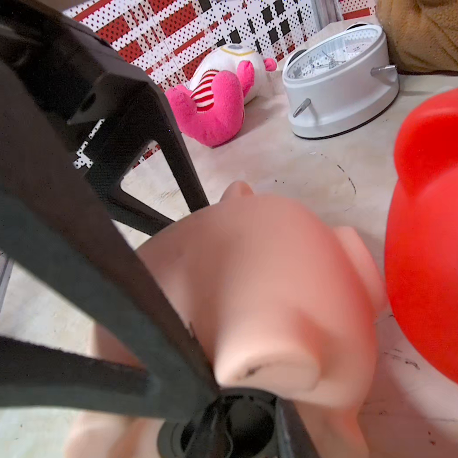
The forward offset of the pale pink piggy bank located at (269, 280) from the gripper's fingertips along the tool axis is 10mm.
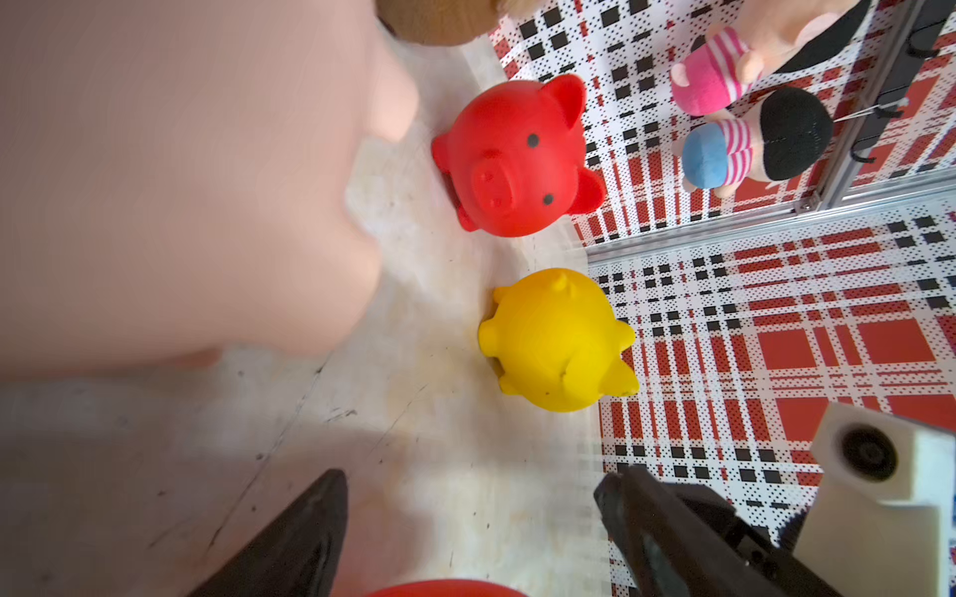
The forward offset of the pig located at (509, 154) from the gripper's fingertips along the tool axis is 166mm.
